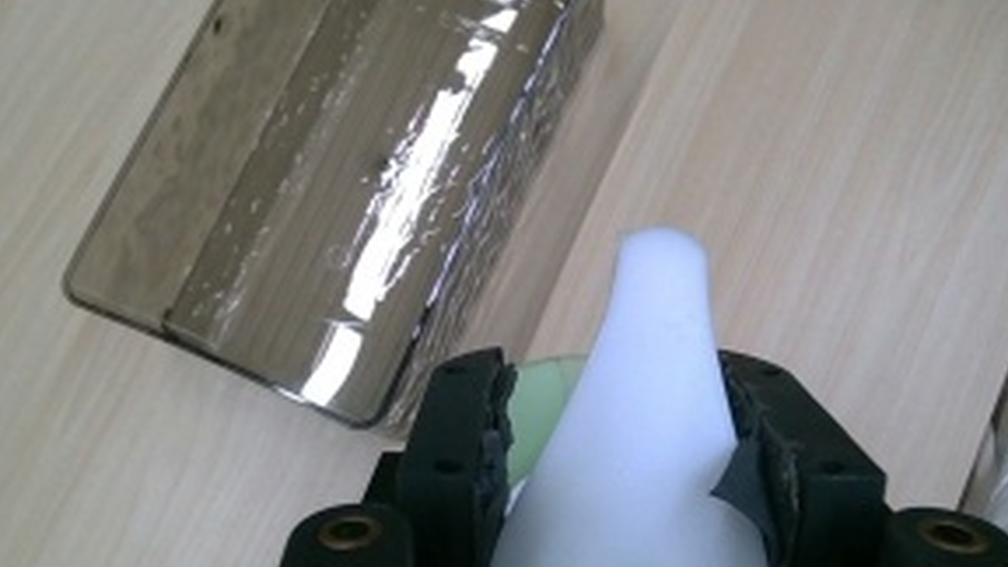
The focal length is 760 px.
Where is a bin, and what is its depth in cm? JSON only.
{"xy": [341, 166], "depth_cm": 40.7}
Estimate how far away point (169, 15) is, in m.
0.434
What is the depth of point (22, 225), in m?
0.416
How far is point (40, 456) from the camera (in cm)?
39.3
